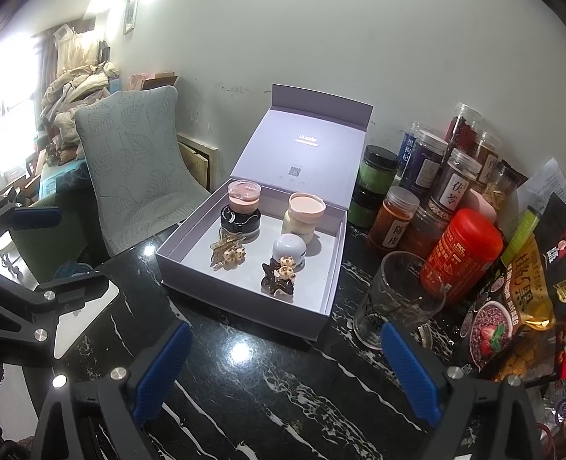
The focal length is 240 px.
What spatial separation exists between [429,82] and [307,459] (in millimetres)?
656

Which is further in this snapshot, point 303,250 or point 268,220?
point 268,220

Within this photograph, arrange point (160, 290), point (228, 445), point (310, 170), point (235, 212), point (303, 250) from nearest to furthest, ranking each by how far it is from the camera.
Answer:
point (228, 445), point (160, 290), point (303, 250), point (235, 212), point (310, 170)

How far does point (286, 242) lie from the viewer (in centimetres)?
35.5

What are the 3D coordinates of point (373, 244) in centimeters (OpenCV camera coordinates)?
(16.9, 2.4, 42.6)

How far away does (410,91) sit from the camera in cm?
41.2

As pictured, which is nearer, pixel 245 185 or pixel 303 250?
pixel 303 250

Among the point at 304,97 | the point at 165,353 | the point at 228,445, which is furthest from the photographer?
the point at 304,97

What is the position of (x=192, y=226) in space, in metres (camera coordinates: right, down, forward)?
(-0.138, -0.007, 0.351)

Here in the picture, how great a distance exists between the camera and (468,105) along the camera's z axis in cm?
33.4

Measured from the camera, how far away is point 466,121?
1.081ft

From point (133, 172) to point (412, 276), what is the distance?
0.911 m

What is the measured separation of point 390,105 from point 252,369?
1.863 feet

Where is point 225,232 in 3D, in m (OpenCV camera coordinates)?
(-0.095, 0.004, 0.390)

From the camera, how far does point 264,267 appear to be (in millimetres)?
312

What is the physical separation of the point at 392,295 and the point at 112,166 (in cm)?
90.9

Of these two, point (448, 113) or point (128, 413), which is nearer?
point (128, 413)

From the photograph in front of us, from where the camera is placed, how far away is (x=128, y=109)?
0.697 m

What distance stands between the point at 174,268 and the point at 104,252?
974 mm

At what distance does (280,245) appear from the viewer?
35.4 cm

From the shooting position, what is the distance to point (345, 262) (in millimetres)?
397

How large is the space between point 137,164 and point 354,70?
78.3 centimetres

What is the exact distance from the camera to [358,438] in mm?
180
